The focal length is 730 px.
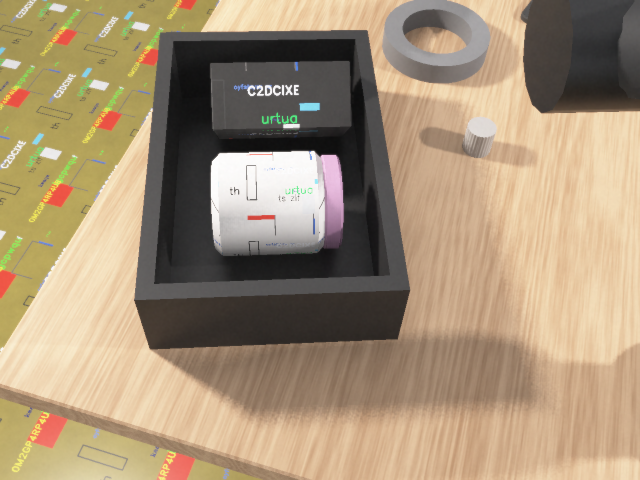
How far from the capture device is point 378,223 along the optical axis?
0.60m

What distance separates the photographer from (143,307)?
534 millimetres

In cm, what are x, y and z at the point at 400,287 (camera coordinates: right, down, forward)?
(5.9, 3.5, 54.0)

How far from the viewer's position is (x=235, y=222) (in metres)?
0.58

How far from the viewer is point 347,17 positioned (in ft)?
2.78

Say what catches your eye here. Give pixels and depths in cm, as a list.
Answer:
- cap (479, 137): 70.1 cm
- box (280, 99): 64.6 cm

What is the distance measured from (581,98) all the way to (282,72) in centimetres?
26.5

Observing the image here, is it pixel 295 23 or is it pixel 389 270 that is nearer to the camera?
pixel 389 270

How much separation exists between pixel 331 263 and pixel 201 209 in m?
0.13

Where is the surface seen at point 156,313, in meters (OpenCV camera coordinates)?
(-0.121, 0.054, 0.542)

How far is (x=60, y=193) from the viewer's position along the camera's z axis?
1.88m

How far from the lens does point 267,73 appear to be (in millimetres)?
645

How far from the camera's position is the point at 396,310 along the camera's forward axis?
56.2 centimetres

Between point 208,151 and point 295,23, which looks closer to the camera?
point 208,151

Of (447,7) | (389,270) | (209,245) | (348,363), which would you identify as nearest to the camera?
(389,270)

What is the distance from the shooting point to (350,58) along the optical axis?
0.73 m

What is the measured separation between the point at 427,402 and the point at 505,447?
6.6 centimetres

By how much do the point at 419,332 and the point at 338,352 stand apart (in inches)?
2.75
